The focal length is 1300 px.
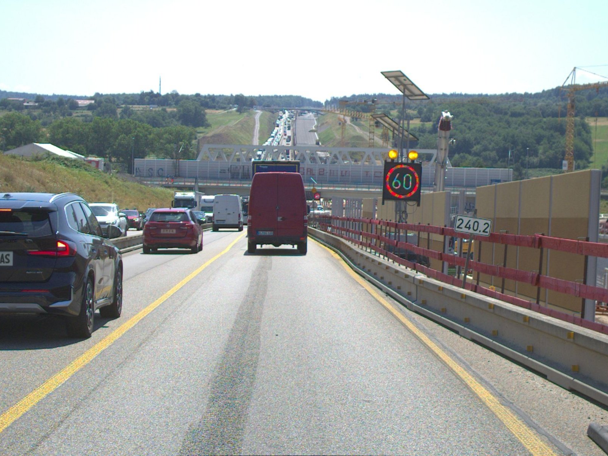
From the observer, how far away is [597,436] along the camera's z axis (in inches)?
334

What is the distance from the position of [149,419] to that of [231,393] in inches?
53.9

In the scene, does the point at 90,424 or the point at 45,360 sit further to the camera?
the point at 45,360

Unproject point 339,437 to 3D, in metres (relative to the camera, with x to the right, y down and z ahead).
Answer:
(0.23, 1.38, 8.63)

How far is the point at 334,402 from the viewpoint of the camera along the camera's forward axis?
1002 cm

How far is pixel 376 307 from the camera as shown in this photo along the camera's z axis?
19659 mm

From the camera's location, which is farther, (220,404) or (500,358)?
(500,358)

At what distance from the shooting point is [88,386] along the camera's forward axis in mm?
10784

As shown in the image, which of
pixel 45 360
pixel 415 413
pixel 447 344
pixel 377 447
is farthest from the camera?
pixel 447 344

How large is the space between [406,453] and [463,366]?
4.41 meters

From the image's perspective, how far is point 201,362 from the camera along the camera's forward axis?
1257 centimetres

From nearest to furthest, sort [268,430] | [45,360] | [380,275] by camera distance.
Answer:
1. [268,430]
2. [45,360]
3. [380,275]

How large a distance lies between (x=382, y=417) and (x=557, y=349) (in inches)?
116

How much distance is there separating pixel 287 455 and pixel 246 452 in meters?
0.28

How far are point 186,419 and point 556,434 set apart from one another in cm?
259

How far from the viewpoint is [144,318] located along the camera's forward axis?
17.2m

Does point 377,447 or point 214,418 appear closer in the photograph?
point 377,447

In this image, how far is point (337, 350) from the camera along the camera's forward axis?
13.5 m

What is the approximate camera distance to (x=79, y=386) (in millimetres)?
10909

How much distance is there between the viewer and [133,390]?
10635 millimetres

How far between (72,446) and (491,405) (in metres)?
3.52

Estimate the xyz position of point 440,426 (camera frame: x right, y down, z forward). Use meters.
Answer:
(0.95, 1.38, 9.08)

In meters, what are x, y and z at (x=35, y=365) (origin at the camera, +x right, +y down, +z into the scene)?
(-2.51, 1.28, 12.17)
